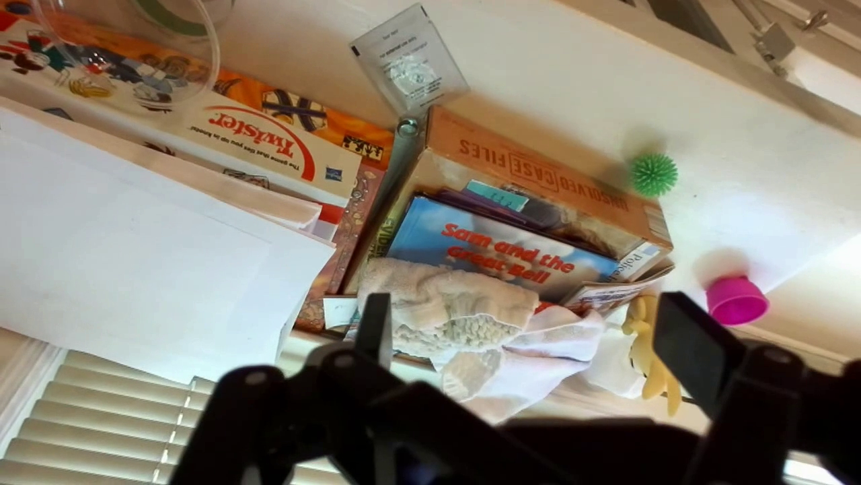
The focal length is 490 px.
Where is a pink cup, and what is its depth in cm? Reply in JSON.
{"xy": [737, 299], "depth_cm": 53.9}
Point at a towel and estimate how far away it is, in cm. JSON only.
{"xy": [444, 297], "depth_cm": 43.7}
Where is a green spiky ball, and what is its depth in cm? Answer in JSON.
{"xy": [654, 174], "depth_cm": 44.2}
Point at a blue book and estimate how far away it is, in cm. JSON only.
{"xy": [498, 246], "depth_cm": 43.9}
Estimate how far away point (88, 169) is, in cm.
32.8
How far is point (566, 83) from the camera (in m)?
0.398
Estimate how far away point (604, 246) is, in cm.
44.7
